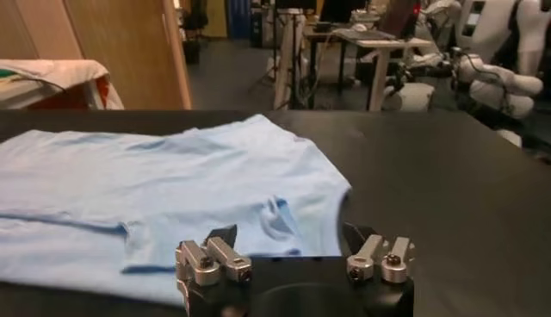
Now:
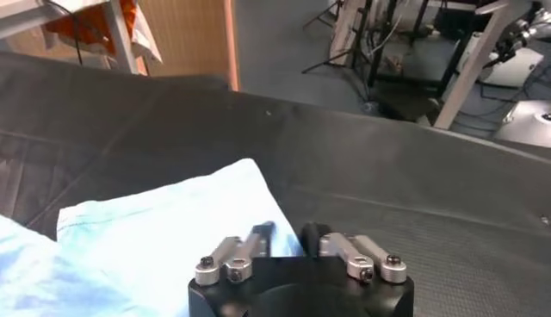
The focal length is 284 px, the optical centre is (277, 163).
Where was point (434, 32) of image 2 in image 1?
[356, 81]
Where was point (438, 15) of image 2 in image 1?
[357, 69]
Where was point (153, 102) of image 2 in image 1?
[148, 119]
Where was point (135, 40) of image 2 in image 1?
[109, 107]
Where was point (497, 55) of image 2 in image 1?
[392, 87]
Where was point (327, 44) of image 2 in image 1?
[270, 101]
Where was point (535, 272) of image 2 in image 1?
[351, 149]
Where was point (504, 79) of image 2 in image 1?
[412, 107]
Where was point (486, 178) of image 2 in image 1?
[337, 124]
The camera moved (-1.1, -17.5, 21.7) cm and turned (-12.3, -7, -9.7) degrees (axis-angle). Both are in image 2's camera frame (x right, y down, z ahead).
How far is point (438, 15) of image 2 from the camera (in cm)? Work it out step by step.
Same point in image 1: (357, 69)
Lens distortion: small
Corrected for the turn = (357, 69) rotated by (12.3, 7, 9.7) degrees = (429, 9)
Parallax in x = 429 - 438 = -9 px, too small to triangulate
Depth ≈ 299.8 cm
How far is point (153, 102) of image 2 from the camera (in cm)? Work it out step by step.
Same point in image 1: (148, 119)
Lens distortion: small
Corrected for the turn = (148, 119) rotated by (12.3, 7, 9.7) degrees = (195, 38)
Parallax in y = 38 - 102 = -64 px
Pixels from centre = 38 - 163 = -125 px
Depth = (focal length · move down - pixels from centre · move ahead) / parallax = (284 · (-17.5) - (-125) · 21.7) / (-64) = (-4970 - (-2712.5)) / (-64) = -2257.5 / (-64) = 35.3 cm
